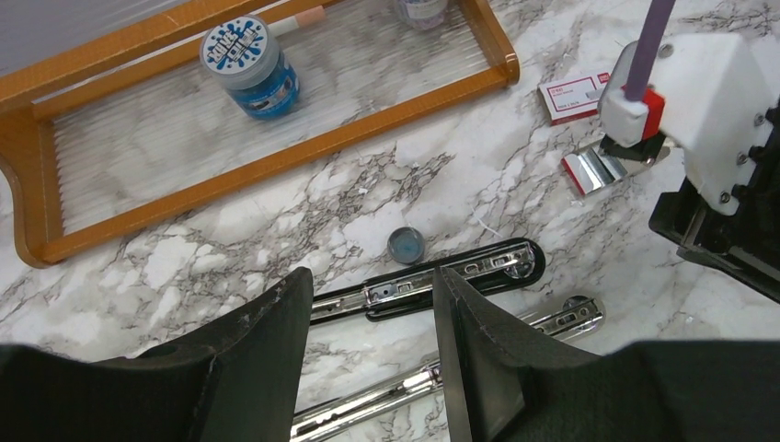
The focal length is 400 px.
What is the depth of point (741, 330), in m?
0.304
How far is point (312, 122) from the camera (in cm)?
40.2
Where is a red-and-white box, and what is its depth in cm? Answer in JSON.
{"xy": [569, 94], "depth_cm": 36.5}
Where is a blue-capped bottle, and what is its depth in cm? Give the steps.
Location: (242, 55)
Opposite edges: (225, 87), (281, 50)
Span in the image = √((281 − 225)² + (87 − 50)²) = 67 px
Actual span ≈ 5.8 cm
Depth = focal length × actual span ÷ span in the image = 400 × 5.8 ÷ 67 = 34.6 cm
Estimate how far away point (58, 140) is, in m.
0.443
